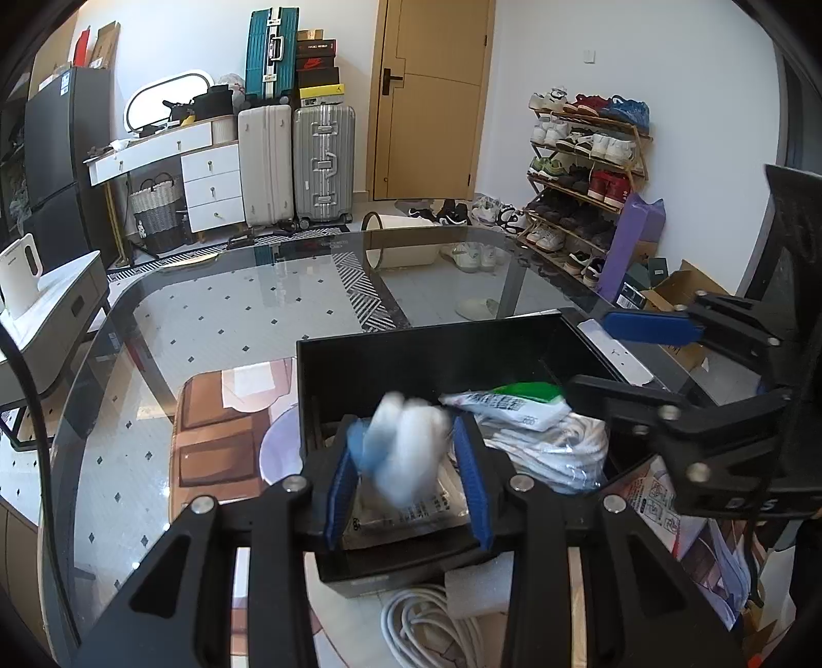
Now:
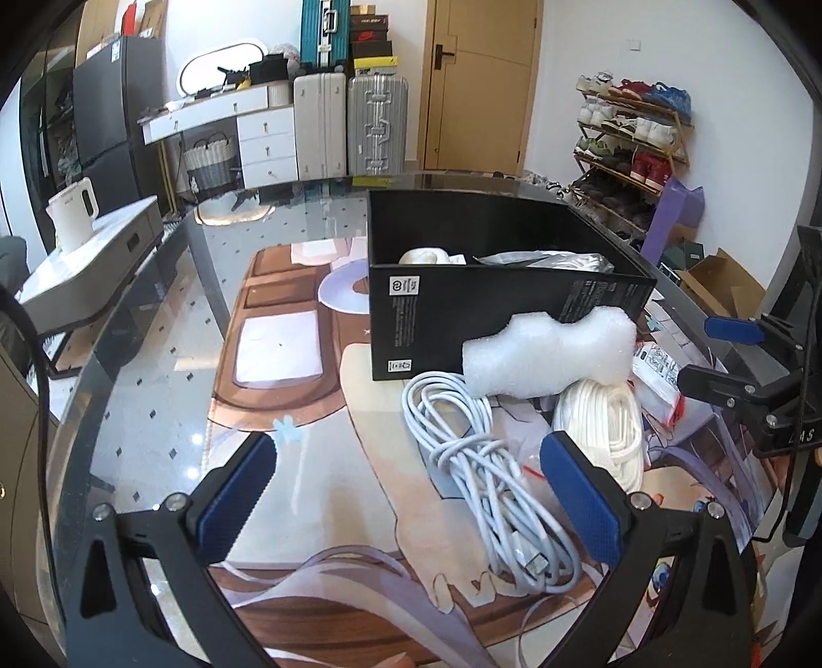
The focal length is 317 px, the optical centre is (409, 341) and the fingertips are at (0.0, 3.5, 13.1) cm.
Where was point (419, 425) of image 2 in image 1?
[403, 656]
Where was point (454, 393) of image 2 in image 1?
[439, 616]
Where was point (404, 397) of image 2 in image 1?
[382, 621]
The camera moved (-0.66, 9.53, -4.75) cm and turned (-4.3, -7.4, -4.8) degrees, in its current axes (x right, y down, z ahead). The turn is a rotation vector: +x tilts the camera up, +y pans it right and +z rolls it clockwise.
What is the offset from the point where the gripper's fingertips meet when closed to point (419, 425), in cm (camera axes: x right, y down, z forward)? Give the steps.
In image 1: (403, 656)
Lens distortion: too large to triangulate
Depth by eye ≈ 14.7 cm
Right of the camera = (x - centre x) · depth / focal length = (419 - 409) · 14.7 / 317 = 0.5 cm
Down from the camera = (y - centre y) · depth / focal length = (425 - 341) · 14.7 / 317 = 3.9 cm
Offset = (right, down, depth) - fingertips = (0.5, 3.9, 14.7) - (0.0, 3.5, 13.1) = (0.5, 0.4, 1.6) cm
If I closed now, would that point be between the fingertips? maybe
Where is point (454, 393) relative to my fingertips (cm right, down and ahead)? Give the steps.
In image 1: (439, 616)
Lens distortion: too large to triangulate
Depth by eye ≈ 16.5 cm
Right of the camera = (x - centre x) · depth / focal length = (454 - 409) · 16.5 / 317 = 2.3 cm
Down from the camera = (y - centre y) · depth / focal length = (393 - 341) · 16.5 / 317 = 2.7 cm
Offset = (right, down, depth) - fingertips = (2.3, 2.7, 16.5) - (0.0, 3.5, 13.1) = (2.3, -0.8, 3.4) cm
If I closed now, would that point be between the fingertips? no
